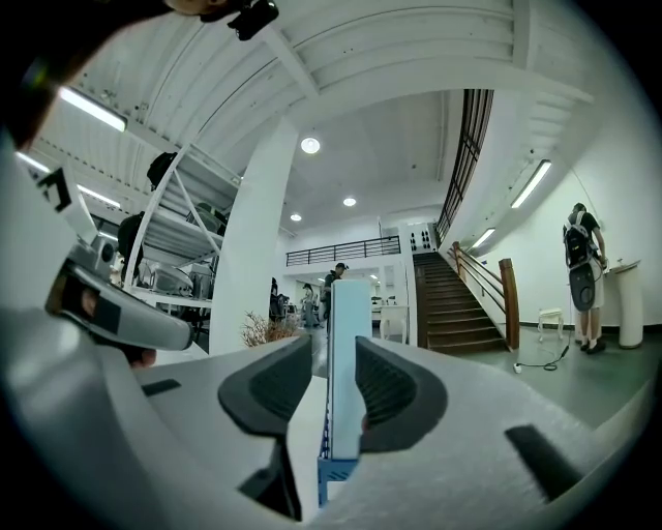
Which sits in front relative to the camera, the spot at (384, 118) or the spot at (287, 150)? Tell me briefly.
The spot at (287, 150) sits closer.
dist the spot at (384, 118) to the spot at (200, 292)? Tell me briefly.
About 28.0 feet, straight-line.
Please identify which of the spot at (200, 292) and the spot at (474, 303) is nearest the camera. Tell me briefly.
The spot at (474, 303) is closer.
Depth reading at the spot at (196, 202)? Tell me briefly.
Roughly 3.6 feet.
